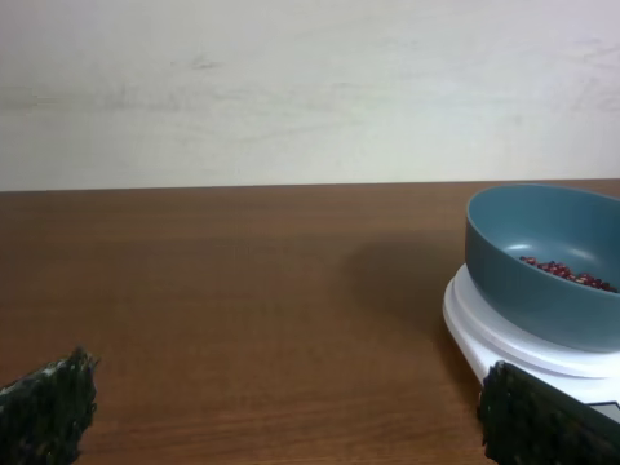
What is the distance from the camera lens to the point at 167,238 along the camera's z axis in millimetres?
483

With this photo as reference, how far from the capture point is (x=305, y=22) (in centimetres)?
53.0

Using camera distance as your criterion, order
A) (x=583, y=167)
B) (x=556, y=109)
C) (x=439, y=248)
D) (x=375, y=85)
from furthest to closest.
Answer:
(x=583, y=167), (x=556, y=109), (x=375, y=85), (x=439, y=248)

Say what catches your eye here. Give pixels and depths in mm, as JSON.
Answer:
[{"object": "plain off-white wall", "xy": [268, 89], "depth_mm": 564}]

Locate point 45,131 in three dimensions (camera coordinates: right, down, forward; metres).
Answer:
(-0.357, -0.137, 0.549)

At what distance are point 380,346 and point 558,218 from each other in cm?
20.4

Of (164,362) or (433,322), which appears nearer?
(164,362)

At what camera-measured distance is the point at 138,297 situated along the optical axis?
1.270 feet

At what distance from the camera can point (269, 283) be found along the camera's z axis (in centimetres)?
41.6

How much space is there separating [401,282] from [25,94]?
52.2 cm

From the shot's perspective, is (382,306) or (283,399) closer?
(283,399)

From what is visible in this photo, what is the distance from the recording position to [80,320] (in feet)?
1.172

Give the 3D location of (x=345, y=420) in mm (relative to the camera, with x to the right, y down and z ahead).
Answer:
(24, 128, 285)

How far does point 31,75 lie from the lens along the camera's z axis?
515 millimetres

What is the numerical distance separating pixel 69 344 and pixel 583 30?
72.1 centimetres

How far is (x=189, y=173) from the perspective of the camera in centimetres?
60.6

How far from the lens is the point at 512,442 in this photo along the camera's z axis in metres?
0.089

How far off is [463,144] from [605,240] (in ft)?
0.999
